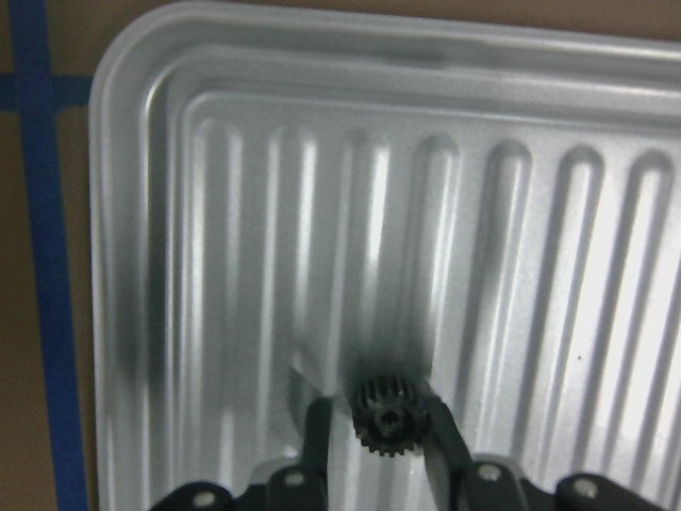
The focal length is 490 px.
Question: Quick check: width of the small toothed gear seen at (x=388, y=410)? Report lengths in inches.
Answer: Roughly 0.8 inches.

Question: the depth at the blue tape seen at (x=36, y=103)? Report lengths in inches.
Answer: Roughly 5.3 inches.

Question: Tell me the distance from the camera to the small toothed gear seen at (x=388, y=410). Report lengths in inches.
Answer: Roughly 5.6 inches.

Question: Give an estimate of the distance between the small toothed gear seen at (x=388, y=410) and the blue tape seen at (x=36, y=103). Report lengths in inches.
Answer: Roughly 5.1 inches.

